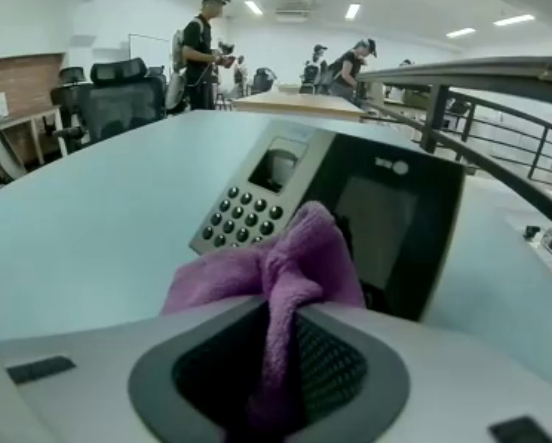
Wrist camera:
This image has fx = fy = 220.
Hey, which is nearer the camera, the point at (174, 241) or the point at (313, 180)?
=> The point at (313, 180)
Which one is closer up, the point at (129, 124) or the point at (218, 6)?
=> The point at (129, 124)
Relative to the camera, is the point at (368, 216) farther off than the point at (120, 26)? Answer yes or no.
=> No
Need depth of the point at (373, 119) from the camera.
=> Approximately 1.927 m
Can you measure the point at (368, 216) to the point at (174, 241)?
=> Approximately 0.166 m
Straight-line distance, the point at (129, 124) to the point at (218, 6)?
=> Approximately 1.481 m
